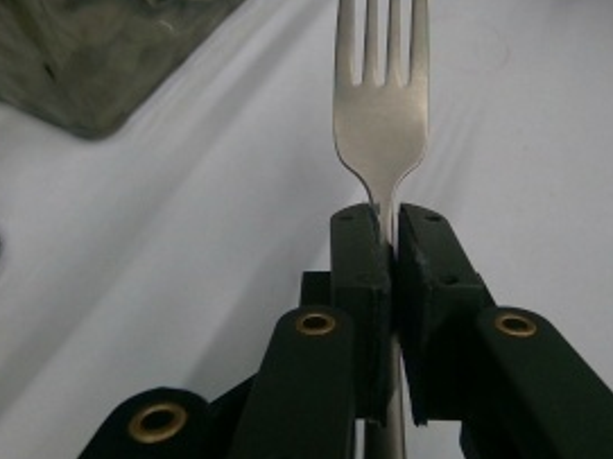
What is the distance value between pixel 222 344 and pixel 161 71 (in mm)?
103

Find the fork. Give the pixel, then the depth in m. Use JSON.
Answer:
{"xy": [381, 123], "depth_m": 0.112}

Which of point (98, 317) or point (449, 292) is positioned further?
point (98, 317)

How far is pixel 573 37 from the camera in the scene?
0.217m

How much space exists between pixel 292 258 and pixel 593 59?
0.169m

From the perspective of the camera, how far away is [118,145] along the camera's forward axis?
16.9 cm

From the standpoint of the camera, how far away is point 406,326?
83 mm

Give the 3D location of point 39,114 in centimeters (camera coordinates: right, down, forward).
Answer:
(-8.8, -3.8, 16.7)

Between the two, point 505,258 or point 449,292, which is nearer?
point 449,292

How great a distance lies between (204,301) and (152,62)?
0.087 metres

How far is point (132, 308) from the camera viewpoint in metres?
0.140

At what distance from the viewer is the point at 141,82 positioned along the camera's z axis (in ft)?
0.564

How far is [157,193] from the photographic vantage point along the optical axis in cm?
16.0

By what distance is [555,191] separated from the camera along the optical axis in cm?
17.0

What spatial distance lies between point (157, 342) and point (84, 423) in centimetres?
2.5

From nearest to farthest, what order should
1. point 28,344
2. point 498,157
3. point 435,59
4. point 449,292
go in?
point 449,292 < point 28,344 < point 498,157 < point 435,59

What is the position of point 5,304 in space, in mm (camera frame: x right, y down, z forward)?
(-81, 20, 139)

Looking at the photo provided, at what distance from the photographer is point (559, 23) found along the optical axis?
0.221 meters
